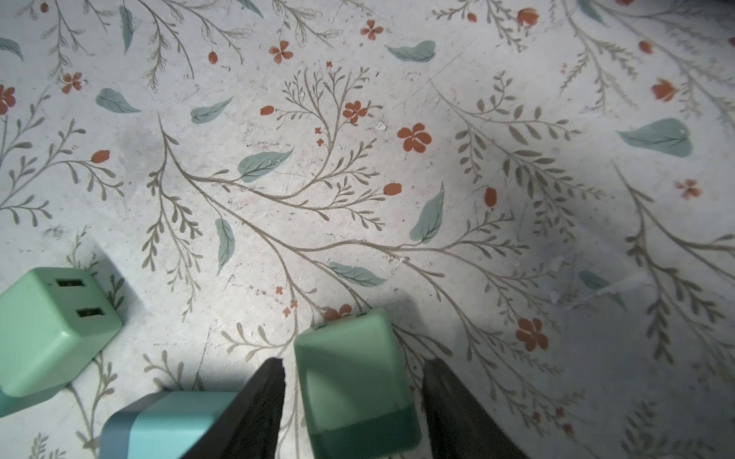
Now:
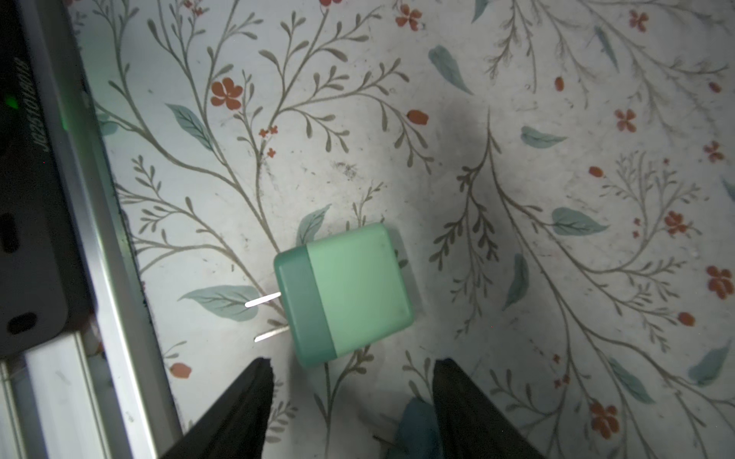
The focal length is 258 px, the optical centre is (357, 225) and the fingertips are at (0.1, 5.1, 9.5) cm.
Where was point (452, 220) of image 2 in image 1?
[152, 223]
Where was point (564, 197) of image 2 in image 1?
[244, 148]
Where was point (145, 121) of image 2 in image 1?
out of view
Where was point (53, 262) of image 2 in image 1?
out of view
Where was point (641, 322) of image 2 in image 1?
[349, 215]
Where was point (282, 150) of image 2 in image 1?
out of view
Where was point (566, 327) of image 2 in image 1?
[280, 258]
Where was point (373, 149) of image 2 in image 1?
[71, 203]
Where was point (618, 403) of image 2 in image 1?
[349, 299]
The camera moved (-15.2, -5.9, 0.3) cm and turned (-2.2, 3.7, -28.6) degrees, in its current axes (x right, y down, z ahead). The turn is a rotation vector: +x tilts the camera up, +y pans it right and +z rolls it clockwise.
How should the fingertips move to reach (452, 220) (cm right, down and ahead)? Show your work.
Match in image 1: (152, 223)
Lens distortion: small
With the camera's turn undone = (152, 223) rotated by (2.2, -3.7, 28.6) degrees = (153, 105)
Shift in x = 153 - 452 = -299 px
Pixels from centre = 153 - 357 = -204 px
Depth = (focal length * move right - pixels from centre * move ahead) / shift = (258 * (-15.2) - (-204) * 0.3) / (-299) = (-3921.6 - (-61.2)) / (-299) = -3860.4 / (-299) = 12.9 cm
Right of the camera = (x - centre x) * depth / focal length = (452 - 357) * 12.9 / 258 = 4.8 cm
Down from the camera = (y - centre y) * depth / focal length = (220 - 225) * 12.9 / 258 = -0.2 cm
From the fingertips = (right, down, depth) - fingertips = (4.8, -0.2, 12.9) - (0.1, 5.1, 9.5) = (4.7, -5.3, 3.4) cm
Between the fingers? no
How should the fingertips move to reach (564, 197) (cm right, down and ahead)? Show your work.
Match in image 1: (244, 148)
Lens distortion: small
With the camera's turn undone = (244, 148) rotated by (2.2, -3.7, 28.6) degrees = (278, 84)
Shift in x = 278 - 564 = -286 px
Pixels from centre = 278 - 357 = -79 px
Depth = (focal length * move right - pixels from centre * move ahead) / shift = (258 * (-15.2) - (-79) * 0.3) / (-286) = (-3921.6 - (-23.7)) / (-286) = -3897.9 / (-286) = 13.6 cm
Right of the camera = (x - centre x) * depth / focal length = (564 - 357) * 13.6 / 258 = 10.9 cm
Down from the camera = (y - centre y) * depth / focal length = (197 - 225) * 13.6 / 258 = -1.5 cm
From the fingertips = (right, down, depth) - fingertips = (10.9, -1.5, 13.6) - (0.1, 5.1, 9.5) = (10.8, -6.6, 4.1) cm
Between the fingers? no
